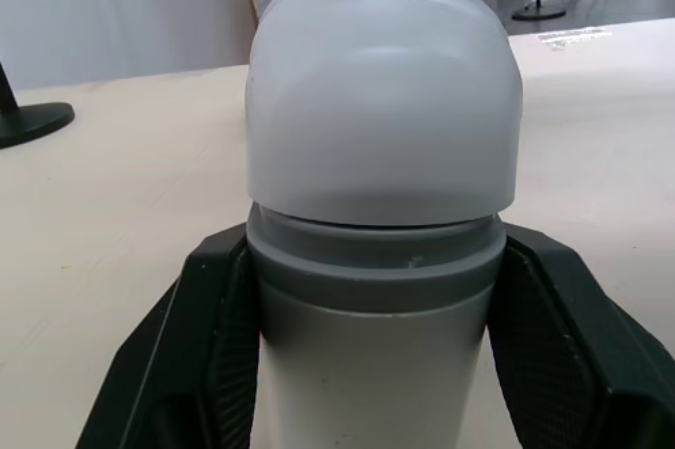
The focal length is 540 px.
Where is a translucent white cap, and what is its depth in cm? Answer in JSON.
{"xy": [383, 86], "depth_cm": 6.7}
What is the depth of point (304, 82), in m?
0.070
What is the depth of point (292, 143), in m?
0.070
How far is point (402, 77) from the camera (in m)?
0.068
